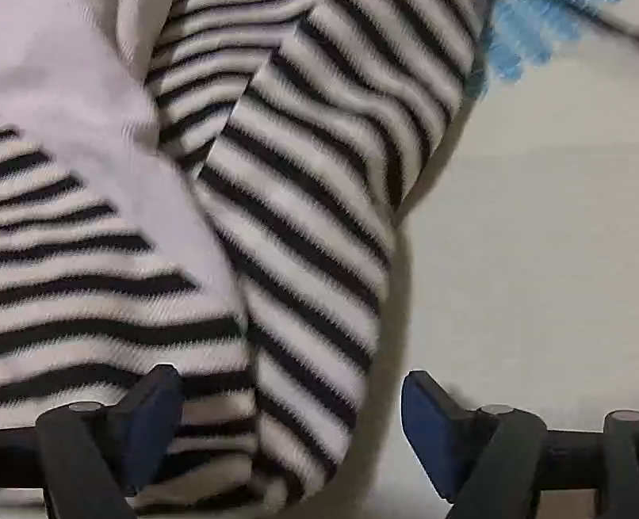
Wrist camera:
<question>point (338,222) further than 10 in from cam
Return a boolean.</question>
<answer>False</answer>
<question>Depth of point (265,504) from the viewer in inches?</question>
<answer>6.5 in</answer>
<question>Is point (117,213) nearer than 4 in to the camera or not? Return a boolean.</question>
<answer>False</answer>
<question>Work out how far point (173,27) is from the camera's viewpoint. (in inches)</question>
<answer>9.4 in</answer>
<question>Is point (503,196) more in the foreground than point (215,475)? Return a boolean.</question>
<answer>False</answer>
